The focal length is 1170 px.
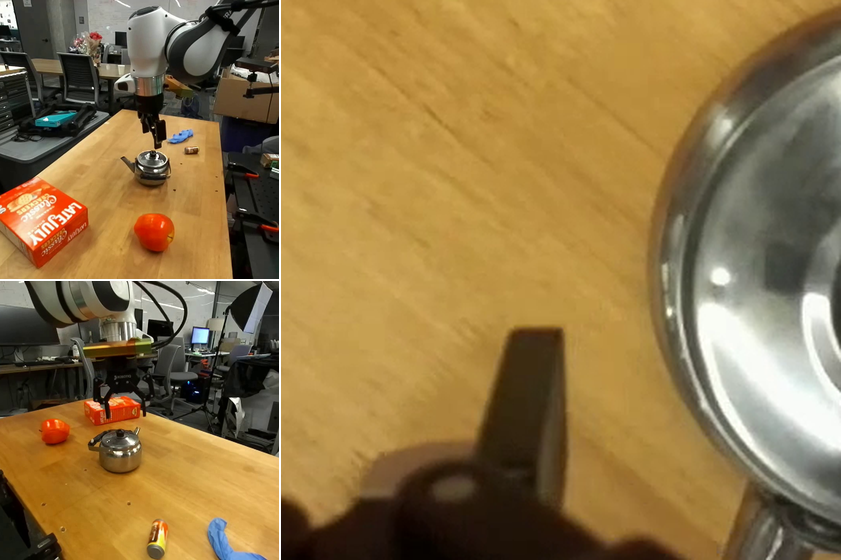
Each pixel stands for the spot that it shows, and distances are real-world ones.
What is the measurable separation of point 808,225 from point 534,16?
4.06 inches

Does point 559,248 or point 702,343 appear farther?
point 559,248

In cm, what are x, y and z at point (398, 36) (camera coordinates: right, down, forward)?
(-4.0, -6.1, 29.5)

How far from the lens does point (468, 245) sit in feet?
0.99

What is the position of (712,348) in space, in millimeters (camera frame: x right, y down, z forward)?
(30, 14, 230)

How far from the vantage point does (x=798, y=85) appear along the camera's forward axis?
213 millimetres

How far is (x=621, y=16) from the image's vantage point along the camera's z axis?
0.28 meters

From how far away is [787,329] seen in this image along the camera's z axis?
22.3 centimetres

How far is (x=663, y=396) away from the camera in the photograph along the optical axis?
11.79 inches

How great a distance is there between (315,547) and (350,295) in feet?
0.66

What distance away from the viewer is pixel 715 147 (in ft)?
0.72

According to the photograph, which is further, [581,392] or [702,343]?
[581,392]

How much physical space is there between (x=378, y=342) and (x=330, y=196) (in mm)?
40

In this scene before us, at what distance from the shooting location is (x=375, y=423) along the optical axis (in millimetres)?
317

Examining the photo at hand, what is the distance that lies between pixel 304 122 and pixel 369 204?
27mm

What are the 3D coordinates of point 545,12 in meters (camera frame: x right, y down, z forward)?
(-0.004, -0.066, 0.286)

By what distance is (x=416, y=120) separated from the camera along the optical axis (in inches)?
11.74

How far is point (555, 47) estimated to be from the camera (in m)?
0.29

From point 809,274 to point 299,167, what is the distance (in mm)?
146

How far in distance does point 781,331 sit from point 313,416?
0.483 ft
